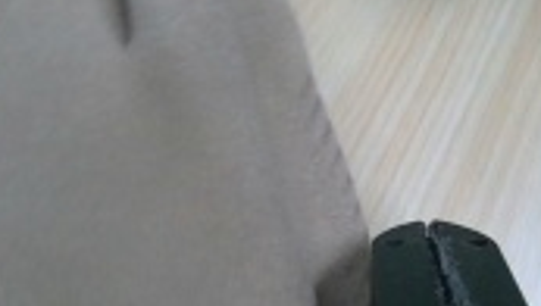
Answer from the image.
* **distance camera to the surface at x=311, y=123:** 6 inches.
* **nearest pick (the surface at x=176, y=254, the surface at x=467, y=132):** The surface at x=176, y=254.
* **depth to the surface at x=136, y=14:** 6 inches.
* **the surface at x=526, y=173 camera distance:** 6 inches.
